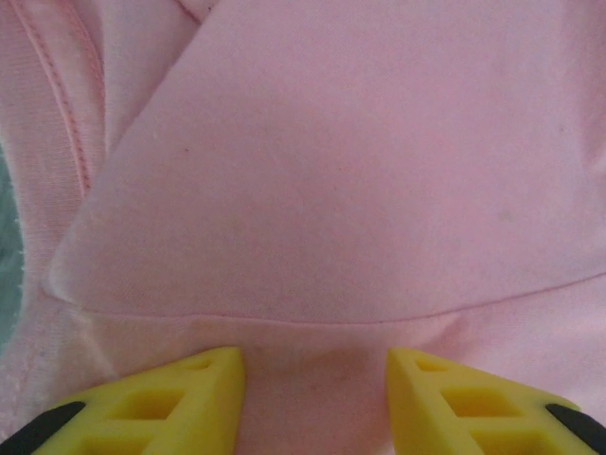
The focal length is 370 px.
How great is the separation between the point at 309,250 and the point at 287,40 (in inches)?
2.09

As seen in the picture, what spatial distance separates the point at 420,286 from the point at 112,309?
0.079 metres

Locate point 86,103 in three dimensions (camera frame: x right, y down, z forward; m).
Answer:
(-0.050, -0.028, 0.084)

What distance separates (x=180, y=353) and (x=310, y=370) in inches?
1.30

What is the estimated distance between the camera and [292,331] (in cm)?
9.4

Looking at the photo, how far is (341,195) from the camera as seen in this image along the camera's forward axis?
0.320 ft

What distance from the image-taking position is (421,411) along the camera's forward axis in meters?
0.065

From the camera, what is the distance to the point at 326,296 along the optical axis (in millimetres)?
96

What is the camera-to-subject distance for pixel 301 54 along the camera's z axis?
3.68 inches

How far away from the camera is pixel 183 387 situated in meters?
0.070

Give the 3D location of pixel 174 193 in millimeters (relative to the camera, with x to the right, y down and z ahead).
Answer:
(-31, -8, 87)

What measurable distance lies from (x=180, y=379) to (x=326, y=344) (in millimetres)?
38

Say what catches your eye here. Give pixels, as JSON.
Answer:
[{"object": "folded pink t-shirt", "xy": [360, 171]}]

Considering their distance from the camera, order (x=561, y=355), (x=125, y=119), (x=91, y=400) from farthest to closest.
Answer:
(x=561, y=355) → (x=125, y=119) → (x=91, y=400)

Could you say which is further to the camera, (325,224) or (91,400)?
(325,224)

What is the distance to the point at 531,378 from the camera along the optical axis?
117 millimetres

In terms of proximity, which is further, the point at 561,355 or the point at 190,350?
the point at 561,355

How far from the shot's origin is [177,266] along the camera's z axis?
0.289ft
